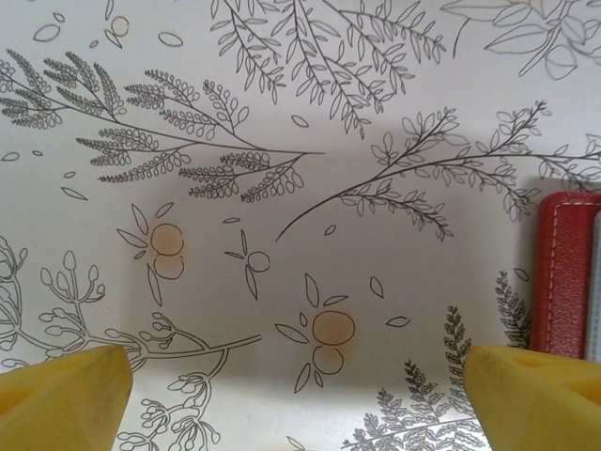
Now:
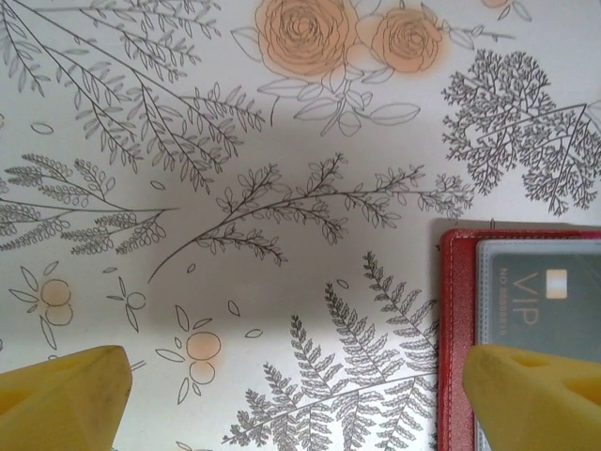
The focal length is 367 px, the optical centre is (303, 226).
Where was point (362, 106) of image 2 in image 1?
[582, 39]
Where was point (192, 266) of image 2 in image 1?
[332, 228]
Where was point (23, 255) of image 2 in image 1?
[135, 190]
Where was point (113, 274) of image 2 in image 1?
[234, 226]
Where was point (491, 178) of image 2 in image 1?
out of view
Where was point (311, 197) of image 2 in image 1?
[494, 157]
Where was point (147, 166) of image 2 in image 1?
[290, 96]
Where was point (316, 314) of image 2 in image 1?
[481, 308]
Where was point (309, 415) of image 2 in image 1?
[454, 434]
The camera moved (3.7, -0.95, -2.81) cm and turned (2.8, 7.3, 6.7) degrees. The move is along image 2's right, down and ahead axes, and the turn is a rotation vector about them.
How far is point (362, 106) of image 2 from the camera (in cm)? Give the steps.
In image 1: (582, 39)
Lens distortion: small
Without the rotation = (582, 39) rotated by (-2.8, -7.3, -6.7) degrees = (489, 49)
Shift in x = 489 - 362 = 127 px
Pixels from centre = 489 - 303 = 186 px
Depth = (focal length × move right - pixels from centre × move ahead) / shift = (367 × 3.7 - 186 × (-2.81)) / 127 = (1357.9 - (-522.66)) / 127 = 1880.56 / 127 = 14.8 cm
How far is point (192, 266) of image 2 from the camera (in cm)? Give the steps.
In image 1: (332, 228)
Lens distortion: small
Without the rotation = (332, 228) rotated by (-2.8, -7.3, -6.7) degrees = (286, 245)
Shift in x = 286 - 192 = 94 px
Pixels from centre = 286 - 303 = -17 px
Depth = (focal length × move right - pixels from centre × move ahead) / shift = (367 × 3.7 - (-17) × (-2.81)) / 94 = (1357.9 - 47.77) / 94 = 1310.13 / 94 = 13.9 cm
